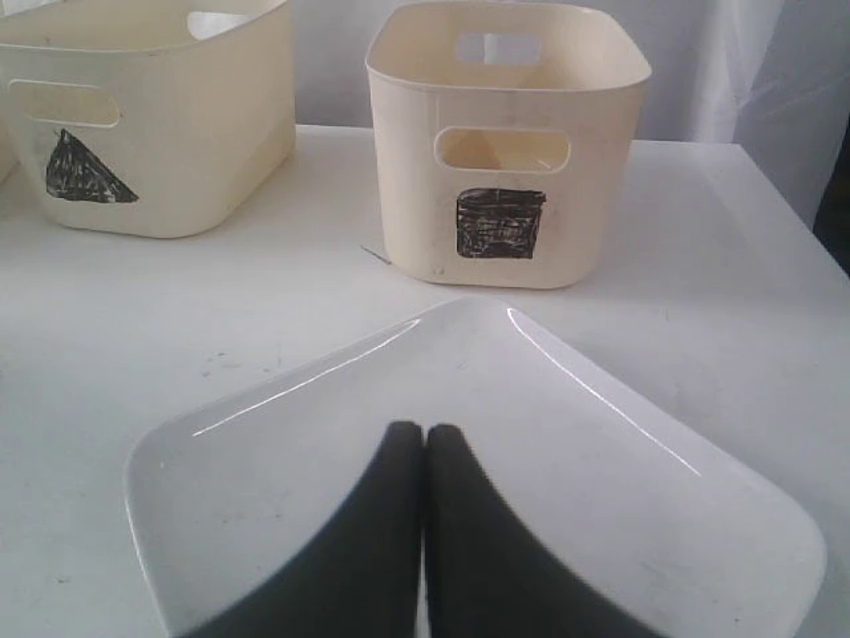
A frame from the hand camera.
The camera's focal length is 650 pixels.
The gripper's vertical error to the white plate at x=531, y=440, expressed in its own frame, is 123 mm down.
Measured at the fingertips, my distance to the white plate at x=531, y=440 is 238 mm.
